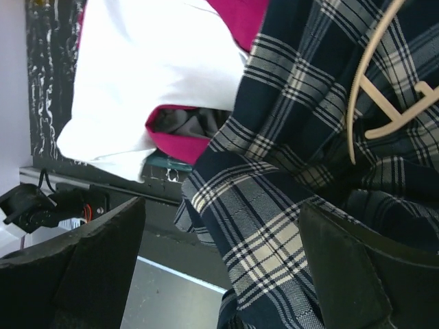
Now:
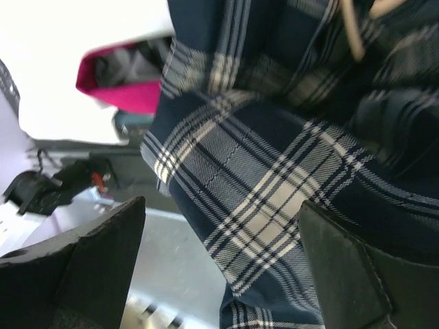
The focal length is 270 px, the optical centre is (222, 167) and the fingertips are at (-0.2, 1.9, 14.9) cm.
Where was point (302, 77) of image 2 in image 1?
[308, 168]
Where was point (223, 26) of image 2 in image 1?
[268, 119]
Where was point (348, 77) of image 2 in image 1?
[342, 176]
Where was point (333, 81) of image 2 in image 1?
[329, 177]
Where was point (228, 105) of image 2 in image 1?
[260, 168]
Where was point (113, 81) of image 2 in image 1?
[167, 130]
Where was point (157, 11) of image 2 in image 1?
[220, 94]
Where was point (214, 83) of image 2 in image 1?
[250, 153]
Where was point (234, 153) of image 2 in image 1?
[260, 196]
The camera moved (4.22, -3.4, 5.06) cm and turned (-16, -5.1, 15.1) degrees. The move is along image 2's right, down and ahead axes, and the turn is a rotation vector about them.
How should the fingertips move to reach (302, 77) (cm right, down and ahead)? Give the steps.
Same point in image 1: (308, 168)
Lens distortion: small
Corrected for the turn = (308, 168) rotated by (16, 5.1, -15.1) degrees = (327, 62)
Disparity in x = 327 - 302 = 25 px
Pixels from centre = 327 - 222 = 105 px
Depth = (focal length * move right - pixels from centre * move ahead) / disparity = (270 * 4.22 - 105 * 5.06) / 25 = (1139.4 - 531.3) / 25 = 608.1 / 25 = 24.3 cm
Right of the camera = (x - centre x) * depth / focal length = (302 - 222) * 24.3 / 270 = 7.2 cm
Down from the camera = (y - centre y) * depth / focal length = (77 - 167) * 24.3 / 270 = -8.1 cm
Offset = (right, down, depth) - fingertips = (7.2, -8.1, 24.3) - (-0.2, 1.9, 14.9) = (7.4, -10.0, 9.4) cm
Would closing now pinch that exact spot? no
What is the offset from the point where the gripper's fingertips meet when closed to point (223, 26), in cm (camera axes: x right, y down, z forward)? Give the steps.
Same point in image 1: (268, 119)
Lens distortion: small
Corrected for the turn = (268, 119) rotated by (16, 5.1, -15.1) degrees = (272, 18)
Disparity in x = 272 - 223 = 49 px
Pixels from centre = 272 - 222 = 50 px
Depth = (focal length * move right - pixels from centre * move ahead) / disparity = (270 * 4.22 - 50 * 5.06) / 49 = (1139.4 - 253) / 49 = 886.4 / 49 = 18.1 cm
Right of the camera ~ 0.1 cm
Down from the camera ~ -9.6 cm
Offset = (right, down, depth) - fingertips = (0.1, -9.6, 18.1) - (-0.2, 1.9, 14.9) = (0.3, -11.5, 3.2) cm
Would closing now pinch that exact spot? no
